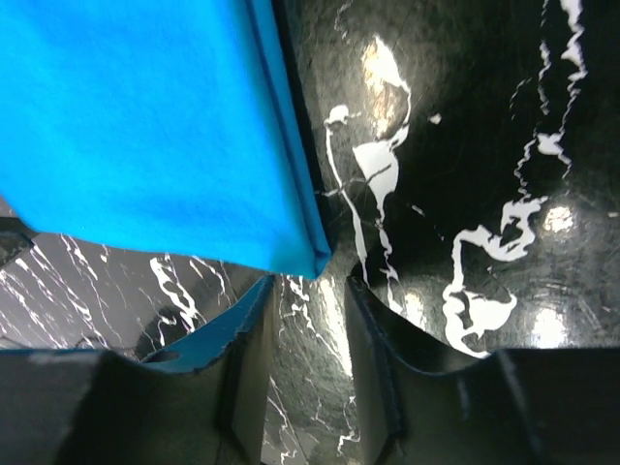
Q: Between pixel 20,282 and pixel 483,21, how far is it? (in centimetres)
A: approx. 44.9 cm
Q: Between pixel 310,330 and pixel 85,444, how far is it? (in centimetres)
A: approx. 15.5 cm
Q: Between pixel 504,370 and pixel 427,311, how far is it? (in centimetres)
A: approx. 11.1 cm
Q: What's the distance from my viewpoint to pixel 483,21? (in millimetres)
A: approx. 85 mm
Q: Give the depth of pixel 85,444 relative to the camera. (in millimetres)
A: approx. 31 mm
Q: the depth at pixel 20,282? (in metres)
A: approx. 0.374 m
